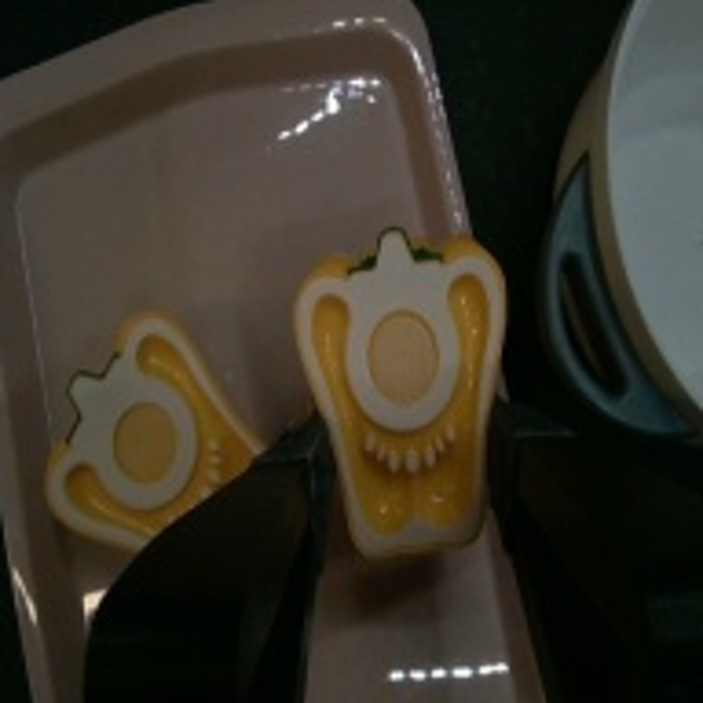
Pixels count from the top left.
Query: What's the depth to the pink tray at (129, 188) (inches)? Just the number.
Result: 8.3
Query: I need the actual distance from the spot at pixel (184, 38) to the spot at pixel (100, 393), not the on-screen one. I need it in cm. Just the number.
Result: 9.7
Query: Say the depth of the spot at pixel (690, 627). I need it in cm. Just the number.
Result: 6.8
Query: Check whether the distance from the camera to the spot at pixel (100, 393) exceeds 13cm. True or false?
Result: true
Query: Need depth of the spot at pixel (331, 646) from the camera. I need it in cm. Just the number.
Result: 19.3
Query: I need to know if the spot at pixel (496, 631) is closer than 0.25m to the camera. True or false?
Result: true
